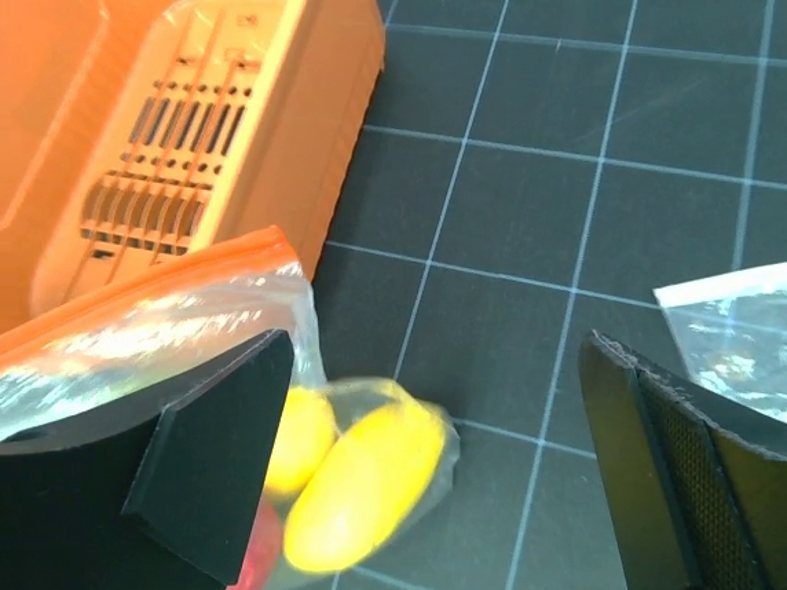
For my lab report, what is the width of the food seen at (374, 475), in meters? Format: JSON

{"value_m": 0.057}

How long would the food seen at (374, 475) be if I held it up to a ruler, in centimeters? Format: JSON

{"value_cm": 11.4}

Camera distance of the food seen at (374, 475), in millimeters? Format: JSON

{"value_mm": 311}

